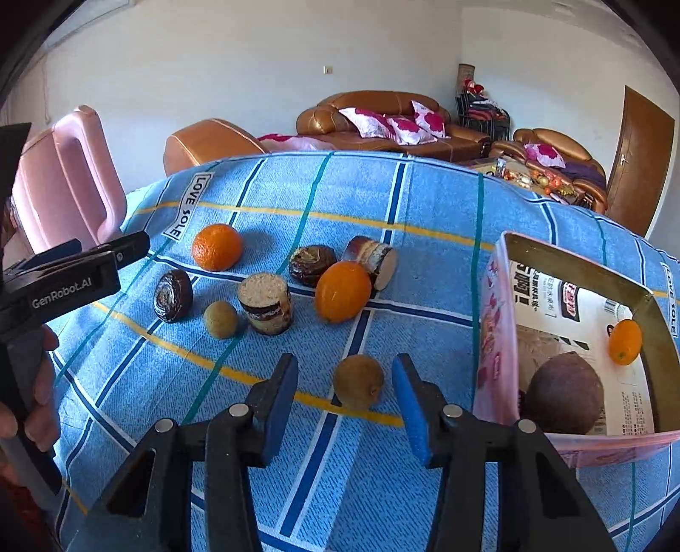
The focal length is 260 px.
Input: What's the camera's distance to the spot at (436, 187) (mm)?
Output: Around 216 mm
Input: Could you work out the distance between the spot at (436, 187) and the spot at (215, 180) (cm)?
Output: Around 24.6 cm
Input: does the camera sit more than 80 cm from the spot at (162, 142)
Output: Yes
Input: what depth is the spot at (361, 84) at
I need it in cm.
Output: Around 210.4 cm
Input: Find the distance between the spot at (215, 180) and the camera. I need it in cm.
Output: Around 26.4 cm
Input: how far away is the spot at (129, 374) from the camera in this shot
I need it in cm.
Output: Around 13.6 cm
